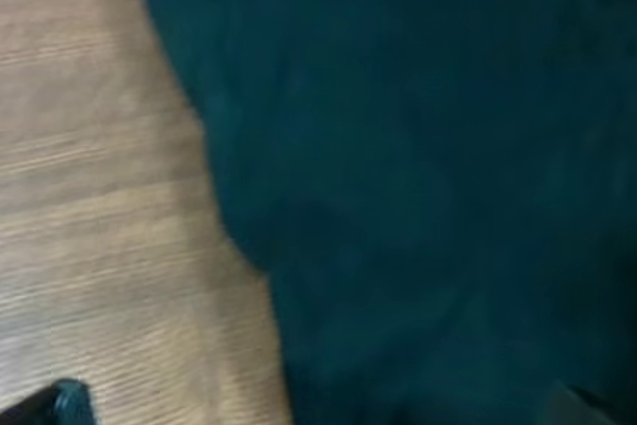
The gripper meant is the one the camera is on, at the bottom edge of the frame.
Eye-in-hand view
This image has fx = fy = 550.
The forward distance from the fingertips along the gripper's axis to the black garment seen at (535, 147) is one hundred twenty-three millimetres.
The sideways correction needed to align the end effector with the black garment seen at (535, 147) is eighty millimetres right.
